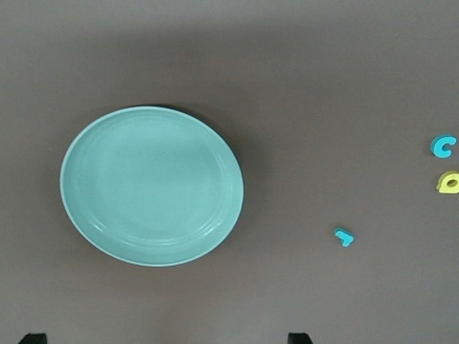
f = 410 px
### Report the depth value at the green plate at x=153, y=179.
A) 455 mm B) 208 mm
A)

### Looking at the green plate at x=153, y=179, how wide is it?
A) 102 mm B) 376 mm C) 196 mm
C)

